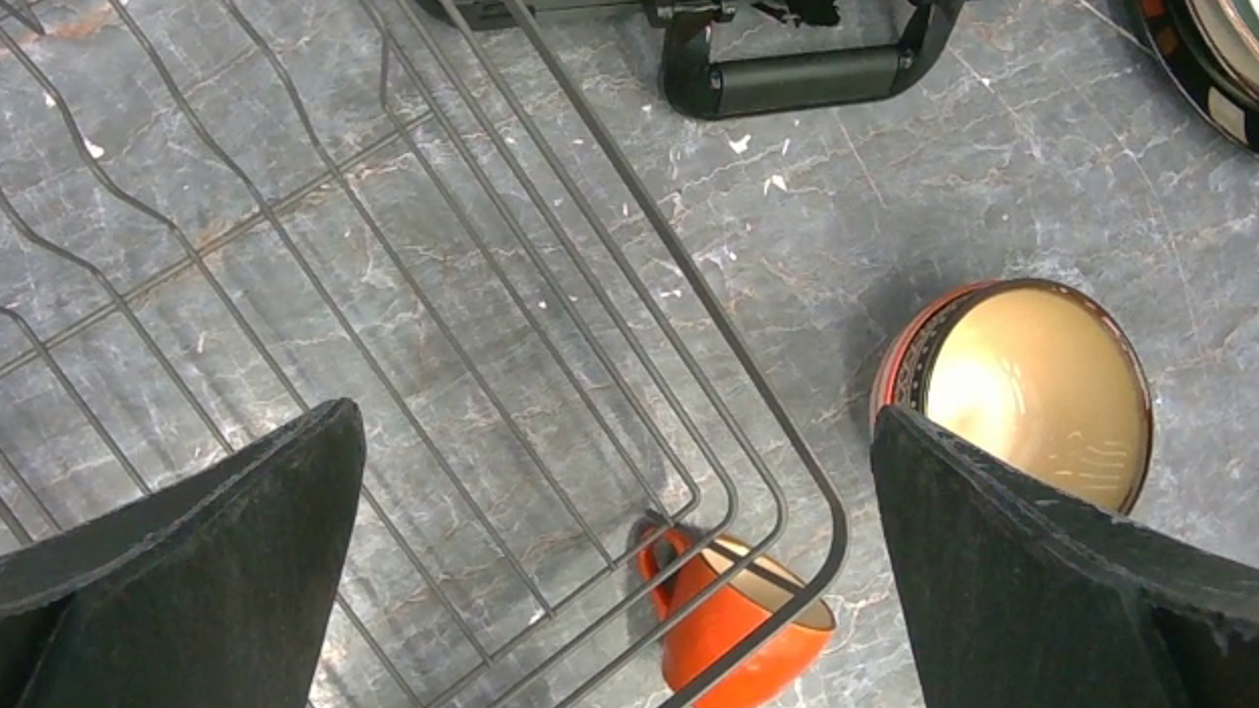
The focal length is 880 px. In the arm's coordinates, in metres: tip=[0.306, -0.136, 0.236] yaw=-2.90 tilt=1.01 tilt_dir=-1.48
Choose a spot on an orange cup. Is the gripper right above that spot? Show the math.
Orange cup: pixel (739, 608)
Going straight down, the gripper lands at: (505, 419)
Gap right in the image: about 0.083 m
Gap up in the image: about -0.071 m
Image right, in the arm's axes = (cos(yaw), sin(yaw)) = (cos(-2.90), sin(-2.90)) = (-0.971, -0.239)
Image up, in the arm's axes = (-sin(yaw), cos(yaw)) = (0.239, -0.971)
Move = gap right * image right + gap up * image up = 0.083 * (-0.971, -0.239) + (-0.071) * (0.239, -0.971) = (-0.098, 0.049) m
Goal = tip + move = (0.306, -0.136) + (-0.098, 0.049) = (0.208, -0.087) m
Length of the move = sqrt((-0.098)^2 + 0.049^2) = 0.110 m
Lined up (within 0.02 m)? 0.110 >= 0.02, so no
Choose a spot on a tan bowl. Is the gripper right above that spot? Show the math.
Tan bowl: pixel (1011, 364)
Going straight down, the gripper lands at: (505, 419)
Gap right in the image: about 0.220 m
Gap up in the image: about 0.022 m
Image right, in the arm's axes = (cos(yaw), sin(yaw)) = (cos(-2.90), sin(-2.90)) = (-0.971, -0.239)
Image up, in the arm's axes = (-sin(yaw), cos(yaw)) = (0.239, -0.971)
Move = gap right * image right + gap up * image up = 0.220 * (-0.971, -0.239) + 0.022 * (0.239, -0.971) = (-0.208, -0.074) m
Goal = tip + move = (0.306, -0.136) + (-0.208, -0.074) = (0.098, -0.210) m
Length of the move = sqrt((-0.208)^2 + (-0.074)^2) = 0.221 m
Lined up (within 0.02 m)? 0.221 >= 0.02, so no
